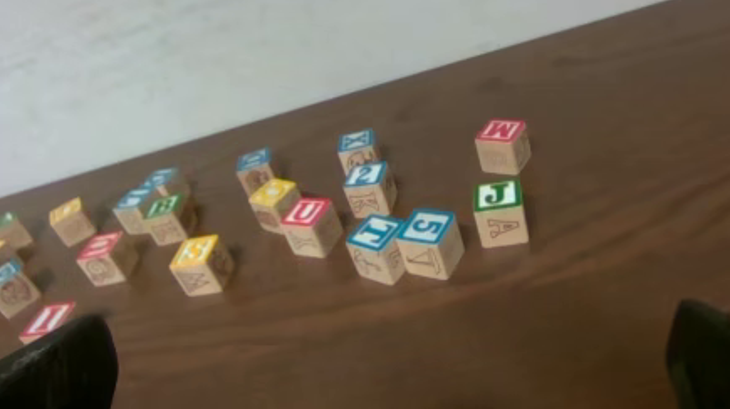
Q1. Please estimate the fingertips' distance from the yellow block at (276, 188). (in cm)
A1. 34.5 cm

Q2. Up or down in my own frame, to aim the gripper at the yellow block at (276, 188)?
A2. down

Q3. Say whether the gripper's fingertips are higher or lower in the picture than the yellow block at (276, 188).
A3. lower

